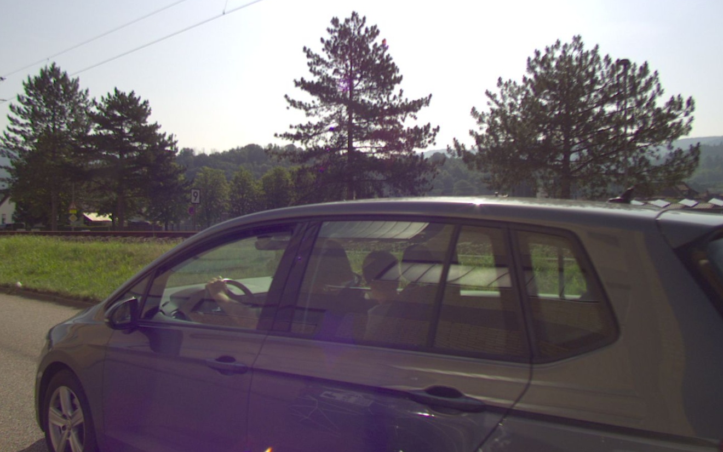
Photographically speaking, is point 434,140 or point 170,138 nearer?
point 434,140

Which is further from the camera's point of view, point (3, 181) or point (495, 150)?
point (3, 181)

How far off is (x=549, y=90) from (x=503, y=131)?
2893 millimetres

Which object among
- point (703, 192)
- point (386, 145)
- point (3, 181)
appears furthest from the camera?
point (3, 181)

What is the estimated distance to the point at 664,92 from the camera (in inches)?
922

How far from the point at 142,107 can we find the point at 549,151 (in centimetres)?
3568

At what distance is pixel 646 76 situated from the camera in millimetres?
22580

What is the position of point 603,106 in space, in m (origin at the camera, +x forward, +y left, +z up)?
(22.49, -9.45, 4.59)

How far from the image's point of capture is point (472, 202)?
1865 mm

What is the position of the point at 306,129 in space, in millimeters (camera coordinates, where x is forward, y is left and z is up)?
(28473, 2923, 4965)

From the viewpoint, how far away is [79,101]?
50.2 meters

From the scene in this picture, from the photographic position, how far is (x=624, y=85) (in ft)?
75.3

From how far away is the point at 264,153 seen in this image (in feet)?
101

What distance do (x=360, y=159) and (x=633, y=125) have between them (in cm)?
1264

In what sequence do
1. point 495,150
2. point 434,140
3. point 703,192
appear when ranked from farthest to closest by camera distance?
point 434,140
point 495,150
point 703,192

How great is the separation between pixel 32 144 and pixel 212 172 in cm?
3081

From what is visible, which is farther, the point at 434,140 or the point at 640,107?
the point at 434,140

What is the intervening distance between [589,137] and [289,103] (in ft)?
51.0

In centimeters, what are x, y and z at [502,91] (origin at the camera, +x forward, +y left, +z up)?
(2390, -594, 556)

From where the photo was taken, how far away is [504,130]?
21375mm

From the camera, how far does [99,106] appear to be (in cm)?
4367

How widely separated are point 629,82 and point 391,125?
33.9ft

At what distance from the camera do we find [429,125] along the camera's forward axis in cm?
3145
